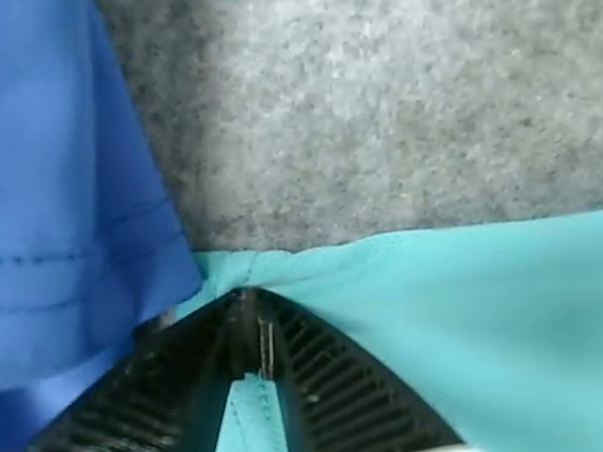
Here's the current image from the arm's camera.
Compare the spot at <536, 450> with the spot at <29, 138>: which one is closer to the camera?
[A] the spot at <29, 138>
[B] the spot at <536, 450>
[A] the spot at <29, 138>
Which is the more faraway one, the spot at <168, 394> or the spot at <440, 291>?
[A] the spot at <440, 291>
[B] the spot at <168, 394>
[A] the spot at <440, 291>
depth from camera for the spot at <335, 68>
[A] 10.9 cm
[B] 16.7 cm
[A] 10.9 cm
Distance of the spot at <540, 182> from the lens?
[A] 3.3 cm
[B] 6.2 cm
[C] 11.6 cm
[C] 11.6 cm
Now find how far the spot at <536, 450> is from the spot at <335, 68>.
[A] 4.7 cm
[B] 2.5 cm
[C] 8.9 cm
[C] 8.9 cm
